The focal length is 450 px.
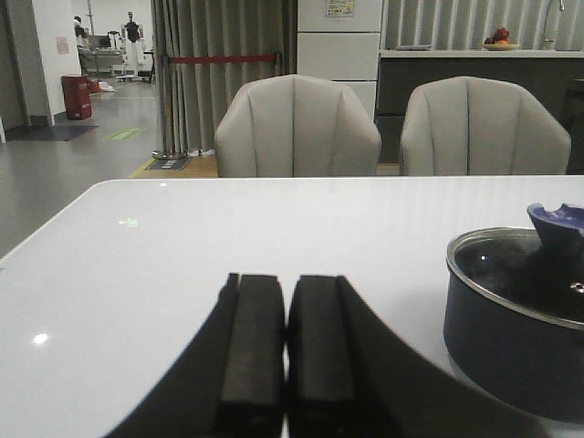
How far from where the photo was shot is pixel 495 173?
4.418ft

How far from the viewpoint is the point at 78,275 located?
1.746 feet

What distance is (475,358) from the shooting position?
35.5 cm

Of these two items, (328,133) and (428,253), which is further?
(328,133)

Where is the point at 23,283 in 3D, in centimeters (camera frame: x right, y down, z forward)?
(-30.6, 9.6, 51.3)

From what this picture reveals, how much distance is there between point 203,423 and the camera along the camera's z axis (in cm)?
6.1

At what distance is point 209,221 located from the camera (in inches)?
27.41

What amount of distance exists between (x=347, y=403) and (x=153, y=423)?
0.03 metres

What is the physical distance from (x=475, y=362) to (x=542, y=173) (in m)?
1.10

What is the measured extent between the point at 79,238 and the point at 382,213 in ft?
1.50

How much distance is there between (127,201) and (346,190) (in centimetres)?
39.5

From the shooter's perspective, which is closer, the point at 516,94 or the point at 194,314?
the point at 194,314

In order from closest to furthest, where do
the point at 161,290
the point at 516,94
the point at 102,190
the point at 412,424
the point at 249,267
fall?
the point at 412,424
the point at 161,290
the point at 249,267
the point at 102,190
the point at 516,94

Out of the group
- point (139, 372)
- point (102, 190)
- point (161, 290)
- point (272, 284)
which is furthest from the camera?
point (102, 190)

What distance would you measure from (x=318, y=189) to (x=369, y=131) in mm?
491

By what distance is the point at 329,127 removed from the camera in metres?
1.34

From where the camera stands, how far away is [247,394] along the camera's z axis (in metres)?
0.07

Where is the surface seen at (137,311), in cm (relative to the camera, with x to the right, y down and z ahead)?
(-16.0, 11.6, 46.3)

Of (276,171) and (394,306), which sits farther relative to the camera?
(276,171)

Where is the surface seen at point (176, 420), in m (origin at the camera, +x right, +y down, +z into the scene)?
(-0.016, 0.030, 0.061)

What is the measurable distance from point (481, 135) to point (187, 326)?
3.840 feet

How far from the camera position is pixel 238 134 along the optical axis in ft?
4.22

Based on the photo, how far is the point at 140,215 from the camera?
714 millimetres
